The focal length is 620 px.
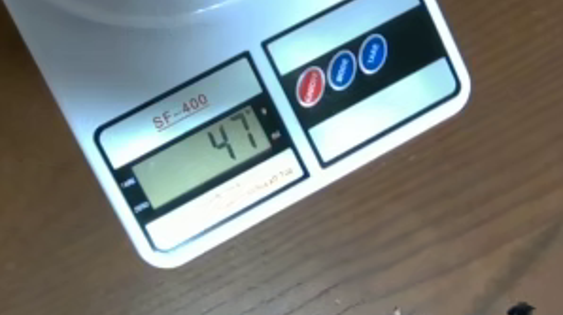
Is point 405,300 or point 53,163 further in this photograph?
point 405,300

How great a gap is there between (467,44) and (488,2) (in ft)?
0.070

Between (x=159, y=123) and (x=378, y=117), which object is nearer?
(x=159, y=123)

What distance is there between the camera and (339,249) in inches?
10.38

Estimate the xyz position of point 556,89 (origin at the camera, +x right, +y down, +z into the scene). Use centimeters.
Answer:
(12.0, -3.0, 28.6)

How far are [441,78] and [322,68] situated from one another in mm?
50

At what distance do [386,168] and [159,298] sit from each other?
0.110 m

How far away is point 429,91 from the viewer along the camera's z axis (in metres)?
0.256

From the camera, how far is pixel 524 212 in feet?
0.922

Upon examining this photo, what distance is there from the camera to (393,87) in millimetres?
252

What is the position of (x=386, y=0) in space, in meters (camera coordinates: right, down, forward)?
(0.041, -0.062, 0.249)

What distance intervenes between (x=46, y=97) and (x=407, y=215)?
159 millimetres

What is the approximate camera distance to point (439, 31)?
25.5 centimetres

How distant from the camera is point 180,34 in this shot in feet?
0.753

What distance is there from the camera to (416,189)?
271mm

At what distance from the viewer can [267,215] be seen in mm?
243

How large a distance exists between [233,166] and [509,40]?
0.138 m

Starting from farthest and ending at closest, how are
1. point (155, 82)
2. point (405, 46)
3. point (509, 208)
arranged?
point (509, 208), point (405, 46), point (155, 82)

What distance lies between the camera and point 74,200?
0.242 m

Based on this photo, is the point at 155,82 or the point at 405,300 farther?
the point at 405,300

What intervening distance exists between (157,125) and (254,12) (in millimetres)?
57

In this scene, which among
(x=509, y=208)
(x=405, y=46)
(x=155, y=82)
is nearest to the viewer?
(x=155, y=82)

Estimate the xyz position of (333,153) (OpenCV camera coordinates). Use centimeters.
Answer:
(2.0, -0.2, 24.8)
